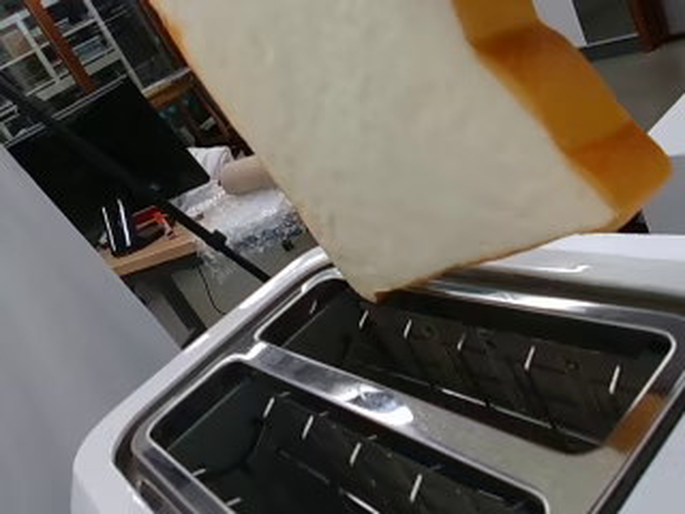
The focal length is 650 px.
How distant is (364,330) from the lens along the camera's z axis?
0.841 feet

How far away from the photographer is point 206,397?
0.750ft

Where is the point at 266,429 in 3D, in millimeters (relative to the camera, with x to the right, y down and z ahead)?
(-28, 61, 231)

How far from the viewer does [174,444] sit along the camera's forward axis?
21.9cm

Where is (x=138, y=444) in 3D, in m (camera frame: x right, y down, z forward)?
(-0.067, 0.061, 0.212)

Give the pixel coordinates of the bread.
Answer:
[405,129]

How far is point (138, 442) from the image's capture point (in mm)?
213

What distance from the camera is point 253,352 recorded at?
23.4cm

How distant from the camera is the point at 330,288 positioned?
256 millimetres

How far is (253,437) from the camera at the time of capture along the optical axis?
232mm

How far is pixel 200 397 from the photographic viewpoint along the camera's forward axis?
228 millimetres
